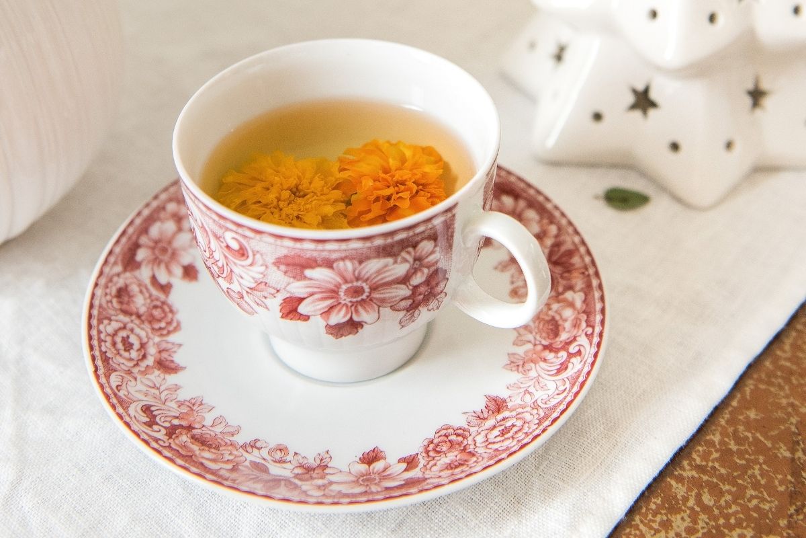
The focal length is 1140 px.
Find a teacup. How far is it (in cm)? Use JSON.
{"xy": [360, 265], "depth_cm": 29.0}
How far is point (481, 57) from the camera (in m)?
0.472
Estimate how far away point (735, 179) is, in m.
0.406
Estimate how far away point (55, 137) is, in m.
0.350
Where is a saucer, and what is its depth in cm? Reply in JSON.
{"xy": [334, 426], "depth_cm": 31.6}
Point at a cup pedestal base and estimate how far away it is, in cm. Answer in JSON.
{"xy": [349, 359], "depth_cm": 32.6}
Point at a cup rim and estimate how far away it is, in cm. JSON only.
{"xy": [348, 231], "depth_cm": 28.3}
